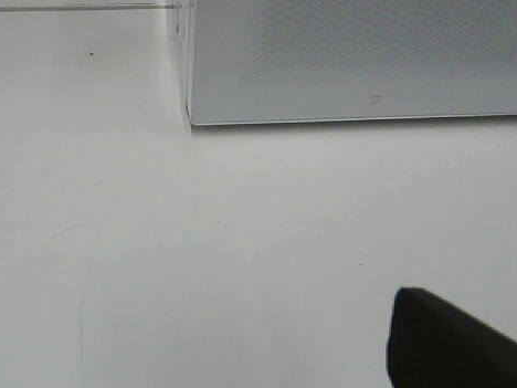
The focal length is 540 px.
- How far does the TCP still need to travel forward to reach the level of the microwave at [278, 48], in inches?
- 15.7 in
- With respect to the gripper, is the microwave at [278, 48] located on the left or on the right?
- right
